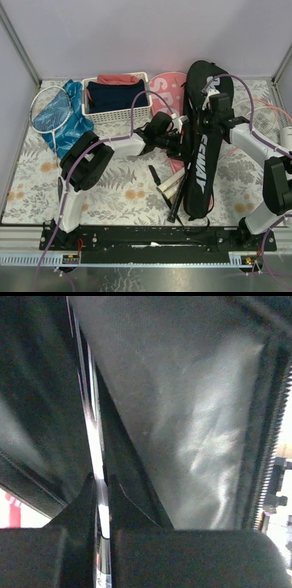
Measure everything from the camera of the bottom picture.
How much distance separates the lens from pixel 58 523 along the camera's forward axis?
77 millimetres

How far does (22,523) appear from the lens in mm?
175

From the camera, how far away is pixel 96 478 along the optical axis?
128 millimetres

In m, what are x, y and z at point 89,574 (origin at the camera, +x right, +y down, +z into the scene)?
(-0.012, 0.028, 0.054)

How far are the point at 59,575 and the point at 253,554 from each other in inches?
0.97

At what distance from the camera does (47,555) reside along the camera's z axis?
0.100ft

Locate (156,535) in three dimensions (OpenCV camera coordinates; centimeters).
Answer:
(0.1, 1.2, 3.4)

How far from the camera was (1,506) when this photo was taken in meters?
0.16

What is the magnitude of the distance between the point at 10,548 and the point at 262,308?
62mm

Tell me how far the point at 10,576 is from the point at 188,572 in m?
0.02

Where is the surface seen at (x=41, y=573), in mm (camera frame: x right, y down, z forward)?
(-12, 16, 29)

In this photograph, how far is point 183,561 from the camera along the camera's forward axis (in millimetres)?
32

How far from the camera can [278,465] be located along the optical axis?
14.58 inches

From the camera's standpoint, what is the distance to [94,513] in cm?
8.8

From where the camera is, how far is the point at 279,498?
36.0 centimetres

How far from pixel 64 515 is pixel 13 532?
0.178 ft

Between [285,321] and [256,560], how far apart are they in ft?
0.15
